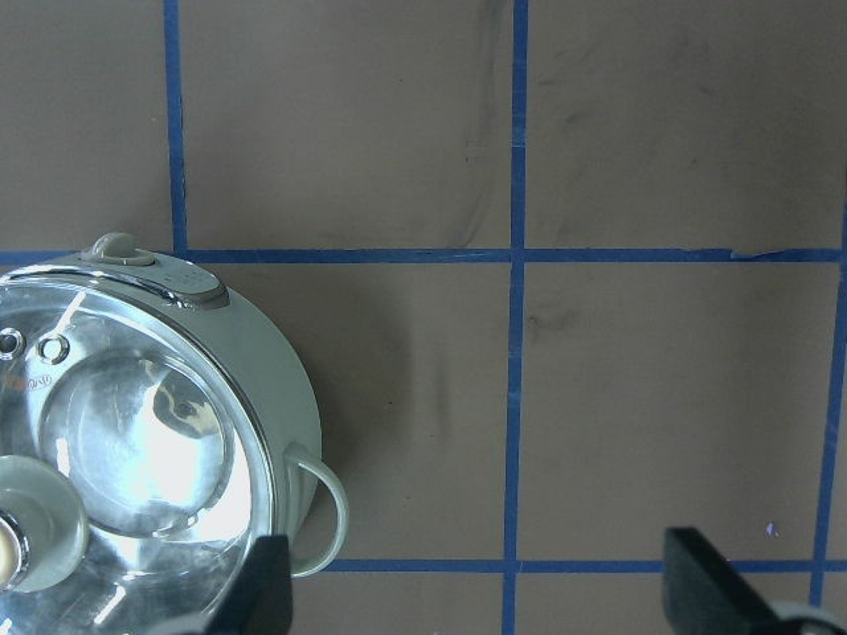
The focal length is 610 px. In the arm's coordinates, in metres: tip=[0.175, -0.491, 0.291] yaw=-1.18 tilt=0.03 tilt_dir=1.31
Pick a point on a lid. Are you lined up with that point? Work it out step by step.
Lid: pixel (113, 397)
Where the gripper would land: (452, 366)
Error right in the image ≈ -0.202 m
Error up in the image ≈ -0.001 m
Image right, in the arm's axes = (cos(yaw), sin(yaw)) = (cos(-1.18), sin(-1.18)) = (0.381, -0.925)
Image up, in the arm's axes = (-sin(yaw), cos(yaw)) = (0.925, 0.381)
Move = error right × image right + error up × image up = -0.202 × (0.381, -0.925) + (-0.001) × (0.925, 0.381) = (-0.078, 0.186) m
Target = tip + move = (0.175, -0.491) + (-0.078, 0.186) = (0.097, -0.305) m
Length of the move = √((-0.078)² + 0.186²) = 0.202 m
Lined up (within 0.02 m)? 0.202 ≥ 0.02, so no
